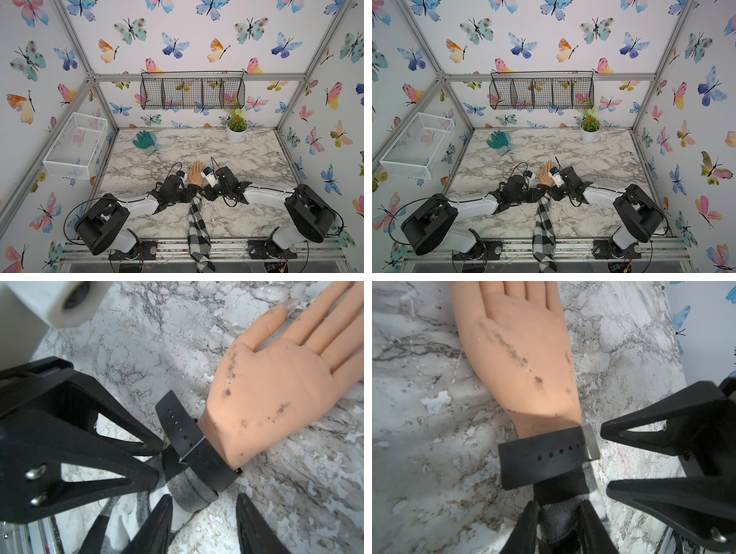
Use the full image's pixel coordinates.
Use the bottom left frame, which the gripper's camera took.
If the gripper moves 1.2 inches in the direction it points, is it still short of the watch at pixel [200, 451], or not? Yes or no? no
